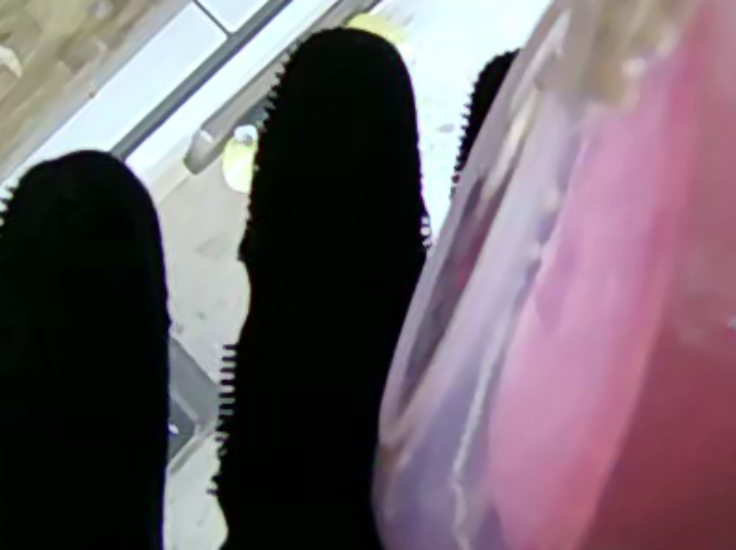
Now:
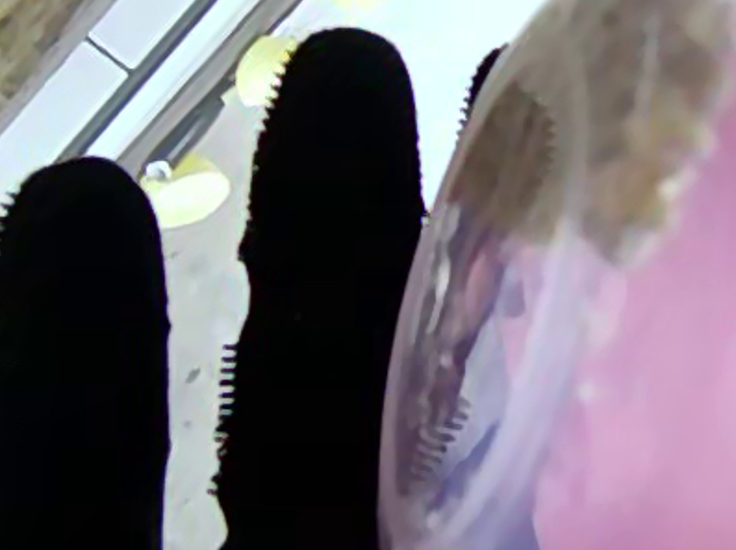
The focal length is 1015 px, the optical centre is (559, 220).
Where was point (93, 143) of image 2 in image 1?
[187, 100]
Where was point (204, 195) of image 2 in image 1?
hidden
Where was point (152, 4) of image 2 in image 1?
out of view
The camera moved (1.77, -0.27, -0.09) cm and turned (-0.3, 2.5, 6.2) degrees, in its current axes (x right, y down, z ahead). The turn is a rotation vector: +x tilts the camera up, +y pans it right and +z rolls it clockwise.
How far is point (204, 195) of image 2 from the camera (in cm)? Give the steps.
Same point in image 1: hidden, so can't triangulate
Depth ≈ 53.4 cm
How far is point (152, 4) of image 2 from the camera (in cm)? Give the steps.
Same point in image 1: out of view, so can't triangulate
Depth ≈ 50.9 cm
